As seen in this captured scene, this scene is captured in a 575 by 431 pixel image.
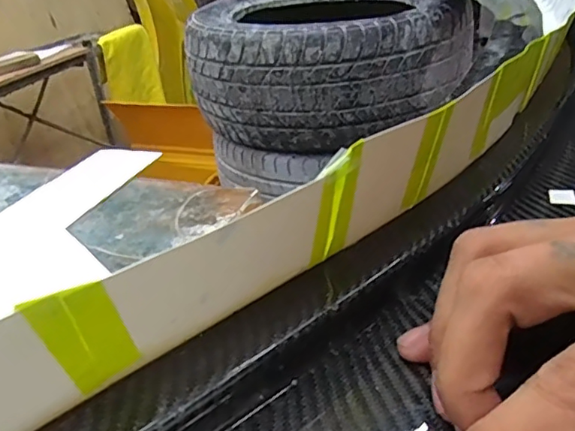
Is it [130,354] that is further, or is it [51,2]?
[51,2]

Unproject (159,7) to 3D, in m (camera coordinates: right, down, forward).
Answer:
(-0.536, -0.875, 2.343)

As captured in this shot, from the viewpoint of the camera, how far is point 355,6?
1.359m

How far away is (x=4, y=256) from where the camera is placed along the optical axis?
1.064 feet

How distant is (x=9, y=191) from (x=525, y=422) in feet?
1.283

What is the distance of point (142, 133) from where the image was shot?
5.525ft

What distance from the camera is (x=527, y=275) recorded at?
0.136 m

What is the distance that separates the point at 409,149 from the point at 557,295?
8.0 centimetres

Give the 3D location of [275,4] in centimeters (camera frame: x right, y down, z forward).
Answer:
(-2.8, -52.5, 137.9)

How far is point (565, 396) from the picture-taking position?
124mm

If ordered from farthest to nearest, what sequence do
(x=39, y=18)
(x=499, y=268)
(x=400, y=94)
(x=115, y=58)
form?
1. (x=39, y=18)
2. (x=115, y=58)
3. (x=400, y=94)
4. (x=499, y=268)

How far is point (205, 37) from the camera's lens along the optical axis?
1.055 m

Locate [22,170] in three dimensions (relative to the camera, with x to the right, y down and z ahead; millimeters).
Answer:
(-209, -35, 439)

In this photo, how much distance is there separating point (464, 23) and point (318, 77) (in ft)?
1.101

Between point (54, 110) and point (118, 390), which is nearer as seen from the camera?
point (118, 390)

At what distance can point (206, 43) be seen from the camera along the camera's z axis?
1.052 m

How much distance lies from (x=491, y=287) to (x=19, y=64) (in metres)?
1.482

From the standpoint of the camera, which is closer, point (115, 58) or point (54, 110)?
point (115, 58)

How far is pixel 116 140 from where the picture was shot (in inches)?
80.73

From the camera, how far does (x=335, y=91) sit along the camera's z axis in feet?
3.200

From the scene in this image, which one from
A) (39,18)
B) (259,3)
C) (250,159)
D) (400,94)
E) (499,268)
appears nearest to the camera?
(499,268)

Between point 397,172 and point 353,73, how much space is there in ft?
2.612

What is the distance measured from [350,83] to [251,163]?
0.918 ft
